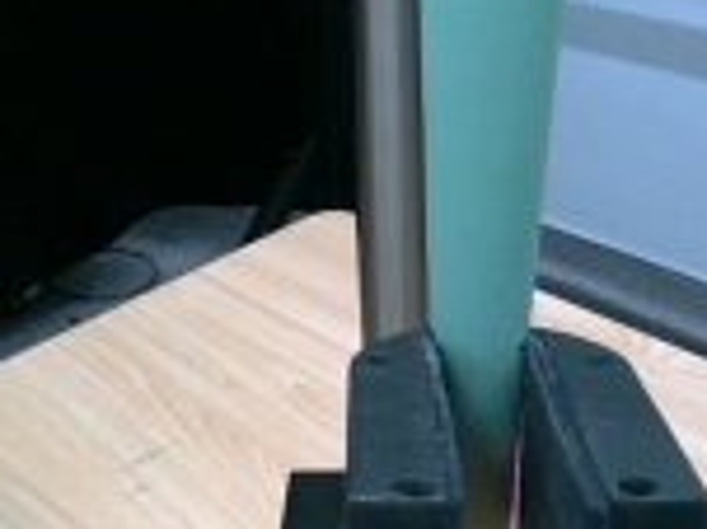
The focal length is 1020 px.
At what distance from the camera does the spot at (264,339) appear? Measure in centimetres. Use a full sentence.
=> The spot at (264,339) is at a depth of 65.9 centimetres.
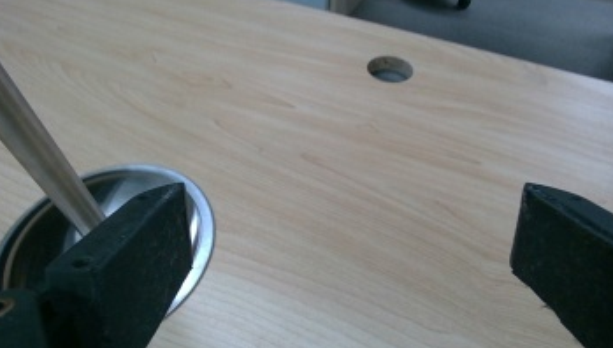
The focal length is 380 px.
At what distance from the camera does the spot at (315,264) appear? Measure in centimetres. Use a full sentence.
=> The spot at (315,264) is at a depth of 26.0 centimetres.
